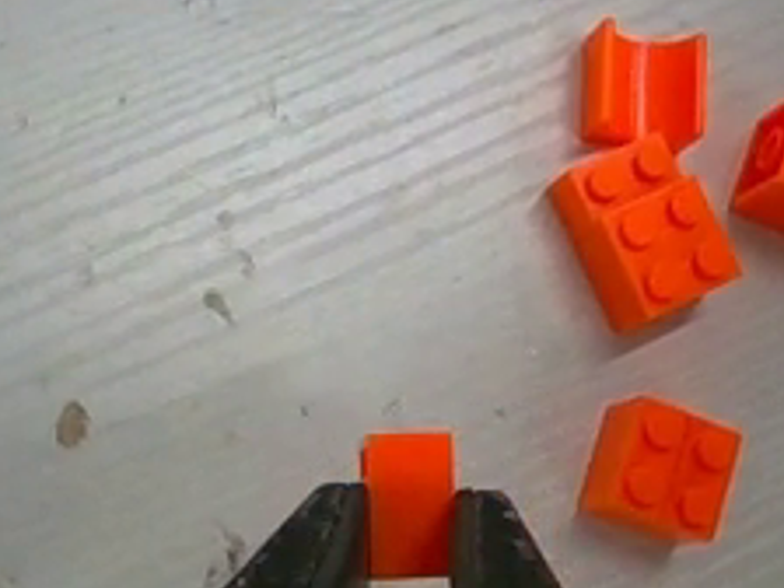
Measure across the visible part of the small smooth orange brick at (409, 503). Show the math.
Actual size ~ 1.6 cm
Endpoints: (409, 435), (409, 579)
Size in the image = 579 - 435 = 144 px
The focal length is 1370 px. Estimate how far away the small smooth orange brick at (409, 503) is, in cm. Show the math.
Depth = focal length * actual size / size in the image = 1370 * 1.6 / 144 = 15.2 cm
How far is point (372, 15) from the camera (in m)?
0.196
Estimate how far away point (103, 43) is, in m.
0.185
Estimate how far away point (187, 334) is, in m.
0.182
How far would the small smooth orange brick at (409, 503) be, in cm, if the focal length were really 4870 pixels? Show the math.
Depth = focal length * actual size / size in the image = 4870 * 1.6 / 144 = 54.1 cm
